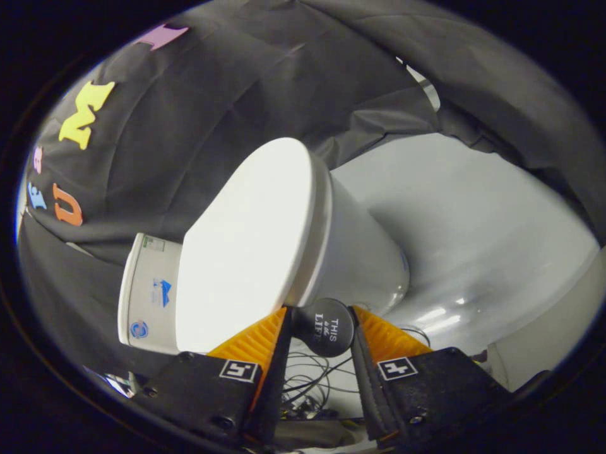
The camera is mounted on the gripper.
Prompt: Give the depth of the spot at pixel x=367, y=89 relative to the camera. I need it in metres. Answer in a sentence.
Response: The spot at pixel x=367, y=89 lies at roughly 0.572 metres from the camera.

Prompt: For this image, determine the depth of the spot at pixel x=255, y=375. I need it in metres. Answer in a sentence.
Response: The spot at pixel x=255, y=375 lies at roughly 0.058 metres from the camera.

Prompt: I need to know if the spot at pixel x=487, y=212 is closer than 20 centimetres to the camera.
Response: No.

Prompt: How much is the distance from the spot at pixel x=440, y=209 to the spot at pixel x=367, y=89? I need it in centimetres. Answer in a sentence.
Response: Taking depth into account, the spot at pixel x=440, y=209 and the spot at pixel x=367, y=89 are 58.1 centimetres apart.

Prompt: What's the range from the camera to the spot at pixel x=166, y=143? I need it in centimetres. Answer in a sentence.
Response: From where the picture was taken, the spot at pixel x=166, y=143 is about 64.5 centimetres away.

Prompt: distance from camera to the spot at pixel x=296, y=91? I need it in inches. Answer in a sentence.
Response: The spot at pixel x=296, y=91 sits 24.7 inches from the camera.

